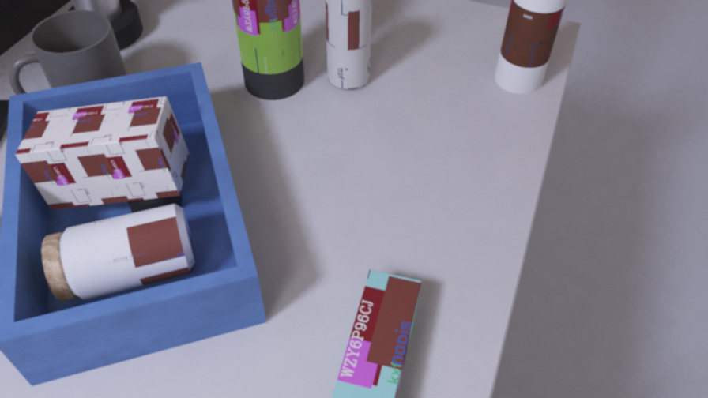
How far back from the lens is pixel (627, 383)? About 48.9 inches.
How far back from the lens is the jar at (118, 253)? About 21.0 inches.
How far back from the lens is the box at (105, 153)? About 22.2 inches.
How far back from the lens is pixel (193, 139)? About 28.1 inches.
